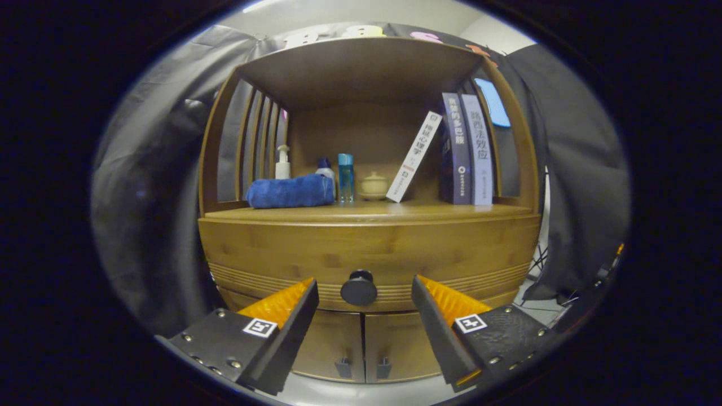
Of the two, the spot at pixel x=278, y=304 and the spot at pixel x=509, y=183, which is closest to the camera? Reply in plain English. In this photo, of the spot at pixel x=278, y=304 and the spot at pixel x=509, y=183, the one closer to the camera is the spot at pixel x=278, y=304.
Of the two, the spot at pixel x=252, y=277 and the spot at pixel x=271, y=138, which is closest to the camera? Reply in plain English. In this photo, of the spot at pixel x=252, y=277 and the spot at pixel x=271, y=138, the one closer to the camera is the spot at pixel x=252, y=277.
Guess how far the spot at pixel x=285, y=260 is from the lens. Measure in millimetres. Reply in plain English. The depth of the spot at pixel x=285, y=260 is 219 mm.
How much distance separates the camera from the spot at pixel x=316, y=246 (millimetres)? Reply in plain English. Along the camera's viewing axis, the spot at pixel x=316, y=246 is 213 mm out.
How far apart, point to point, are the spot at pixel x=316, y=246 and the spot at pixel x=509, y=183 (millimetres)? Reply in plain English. The vector from the spot at pixel x=316, y=246 to the spot at pixel x=509, y=183 has a length of 801 mm.
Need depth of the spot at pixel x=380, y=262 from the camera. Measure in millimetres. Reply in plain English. From where the picture was taken, the spot at pixel x=380, y=262 is about 212 mm away.
